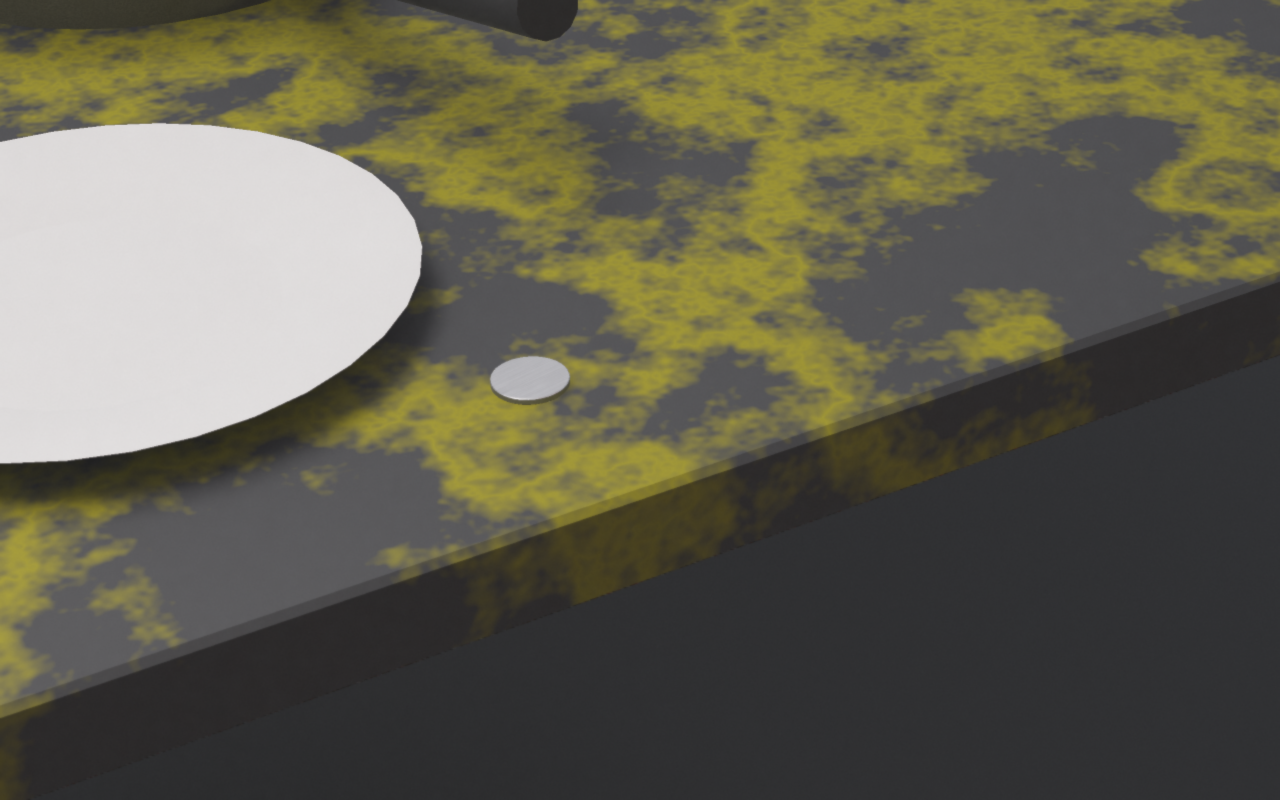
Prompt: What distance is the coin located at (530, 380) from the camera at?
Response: about 69.6 centimeters

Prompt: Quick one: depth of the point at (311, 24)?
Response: about 90.1 centimeters

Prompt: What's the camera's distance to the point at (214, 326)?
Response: about 72.0 centimeters

